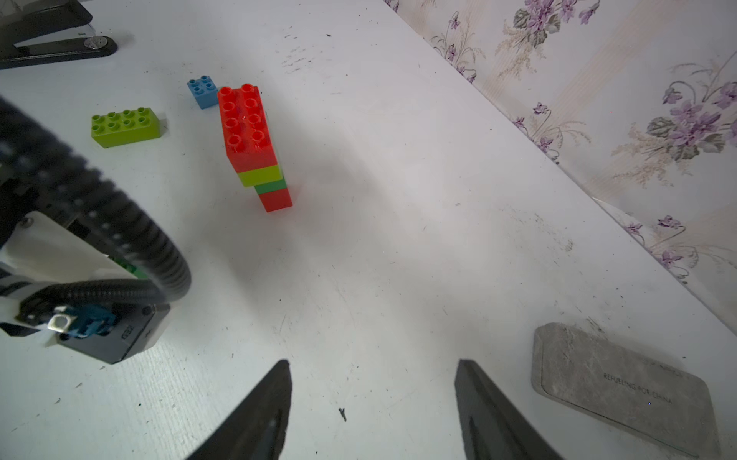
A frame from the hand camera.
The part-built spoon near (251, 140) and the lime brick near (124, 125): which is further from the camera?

The lime brick is further.

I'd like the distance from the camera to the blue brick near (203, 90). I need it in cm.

About 36.0 centimeters.

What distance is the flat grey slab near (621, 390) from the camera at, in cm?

That's 25.1 centimeters.

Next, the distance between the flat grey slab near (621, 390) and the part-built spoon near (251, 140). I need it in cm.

About 39.9 centimeters apart.

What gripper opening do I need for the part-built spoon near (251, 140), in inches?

I'd estimate 1.3 inches.

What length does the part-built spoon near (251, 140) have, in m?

It's about 0.130 meters long.

